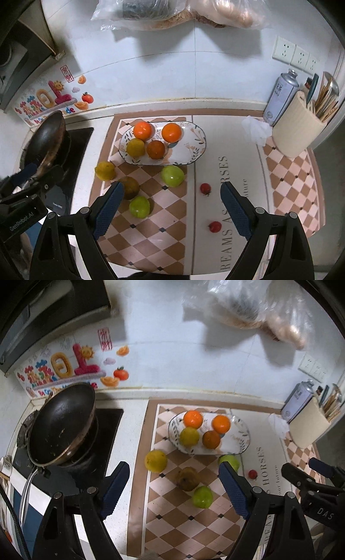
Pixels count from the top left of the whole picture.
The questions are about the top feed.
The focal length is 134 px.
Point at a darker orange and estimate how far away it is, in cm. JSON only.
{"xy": [155, 149], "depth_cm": 36.6}
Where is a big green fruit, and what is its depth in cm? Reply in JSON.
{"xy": [173, 175], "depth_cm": 32.8}
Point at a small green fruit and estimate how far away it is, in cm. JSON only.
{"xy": [140, 207], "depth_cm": 29.3}
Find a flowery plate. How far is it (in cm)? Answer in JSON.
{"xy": [194, 140], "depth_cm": 41.9}
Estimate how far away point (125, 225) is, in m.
0.310
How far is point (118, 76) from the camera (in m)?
0.391
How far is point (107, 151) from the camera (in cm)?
44.6
